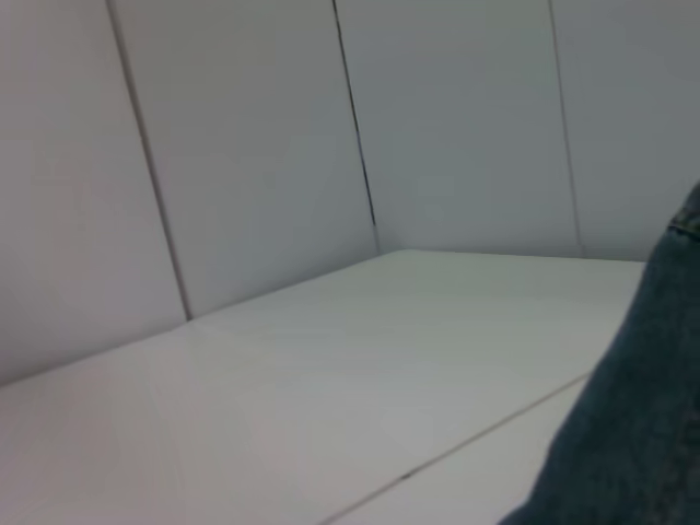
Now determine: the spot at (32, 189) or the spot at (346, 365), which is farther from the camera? That's the spot at (32, 189).
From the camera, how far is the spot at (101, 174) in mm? Its depth is about 822 mm.
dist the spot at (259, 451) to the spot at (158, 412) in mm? Straight line: 154 mm.
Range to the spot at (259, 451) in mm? The depth is 473 mm.
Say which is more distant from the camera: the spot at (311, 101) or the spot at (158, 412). That would be the spot at (311, 101).
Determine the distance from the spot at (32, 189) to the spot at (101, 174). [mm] Around 81 mm, point to point.
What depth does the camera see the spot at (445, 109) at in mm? 936 mm from the camera.
